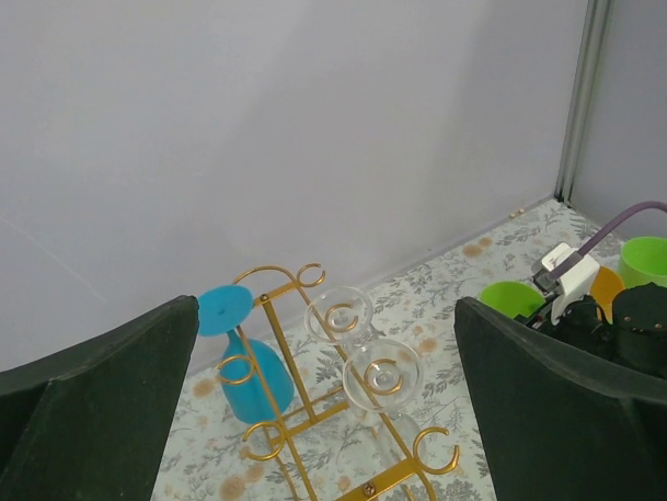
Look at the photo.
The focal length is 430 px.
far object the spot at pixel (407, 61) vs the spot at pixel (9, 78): the spot at pixel (407, 61)
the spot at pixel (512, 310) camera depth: 0.605 meters
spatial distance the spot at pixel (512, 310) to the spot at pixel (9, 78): 0.690 meters
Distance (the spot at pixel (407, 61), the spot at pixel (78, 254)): 0.575 meters
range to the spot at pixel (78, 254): 0.615 meters
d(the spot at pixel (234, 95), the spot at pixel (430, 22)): 0.320 meters
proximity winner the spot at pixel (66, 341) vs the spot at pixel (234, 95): the spot at pixel (234, 95)
